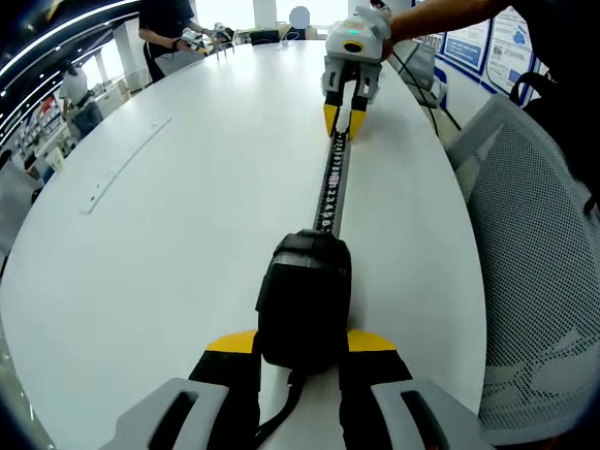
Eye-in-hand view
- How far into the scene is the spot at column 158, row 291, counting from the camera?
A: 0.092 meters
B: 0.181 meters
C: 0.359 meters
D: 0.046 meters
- B: 0.181 meters
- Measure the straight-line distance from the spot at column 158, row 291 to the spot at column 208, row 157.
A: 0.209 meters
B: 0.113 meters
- A: 0.209 meters
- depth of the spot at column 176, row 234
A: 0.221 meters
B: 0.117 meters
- A: 0.221 meters
